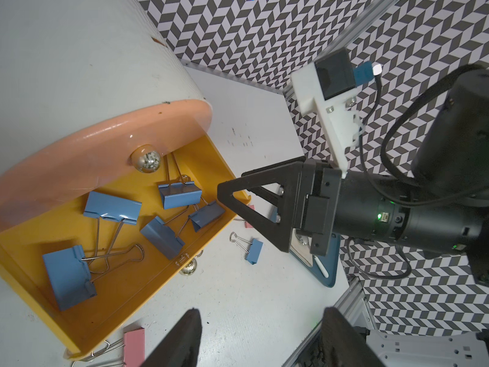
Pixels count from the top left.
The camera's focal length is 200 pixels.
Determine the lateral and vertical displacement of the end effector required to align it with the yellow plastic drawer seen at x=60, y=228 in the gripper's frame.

Left by 195 millimetres; down by 33 millimetres

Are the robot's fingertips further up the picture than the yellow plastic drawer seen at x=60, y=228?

No

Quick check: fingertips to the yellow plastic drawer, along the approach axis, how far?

110 millimetres

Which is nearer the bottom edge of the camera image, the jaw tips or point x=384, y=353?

Point x=384, y=353

